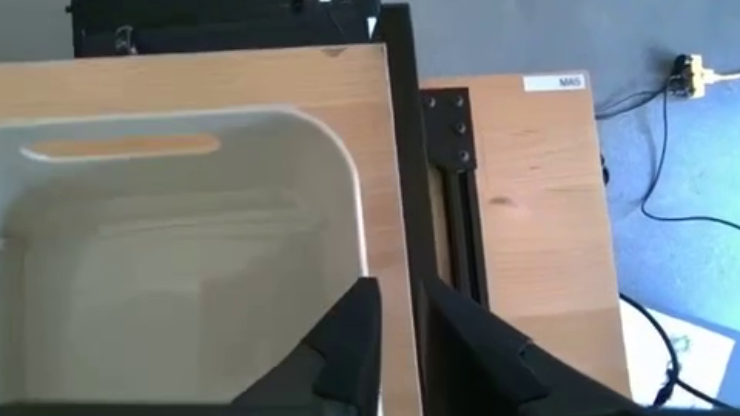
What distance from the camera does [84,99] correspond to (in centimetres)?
21.9

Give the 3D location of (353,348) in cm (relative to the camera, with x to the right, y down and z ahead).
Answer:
(-0.3, 2.1, 7.4)

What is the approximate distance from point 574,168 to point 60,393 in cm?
36.1

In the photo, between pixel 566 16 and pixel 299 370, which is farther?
pixel 566 16

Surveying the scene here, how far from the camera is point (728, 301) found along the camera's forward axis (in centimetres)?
129.9

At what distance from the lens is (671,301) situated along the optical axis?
50.07 inches

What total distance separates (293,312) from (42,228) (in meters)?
0.112

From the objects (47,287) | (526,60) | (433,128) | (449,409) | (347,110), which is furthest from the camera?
(526,60)

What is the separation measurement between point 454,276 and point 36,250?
259 millimetres

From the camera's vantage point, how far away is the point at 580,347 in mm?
372

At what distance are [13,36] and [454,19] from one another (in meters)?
1.048

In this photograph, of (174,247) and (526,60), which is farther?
(526,60)

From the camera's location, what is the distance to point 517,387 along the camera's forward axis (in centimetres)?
6.3

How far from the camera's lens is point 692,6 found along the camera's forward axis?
148.1 cm

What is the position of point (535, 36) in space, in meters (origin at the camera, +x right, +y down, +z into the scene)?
(0.440, -0.458, 1.373)

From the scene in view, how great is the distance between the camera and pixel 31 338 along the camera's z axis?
19.4 centimetres

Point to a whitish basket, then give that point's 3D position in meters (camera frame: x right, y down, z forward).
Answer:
(116, 273), at (-0.106, 0.027, 0.201)

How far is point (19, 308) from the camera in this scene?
19.5 cm
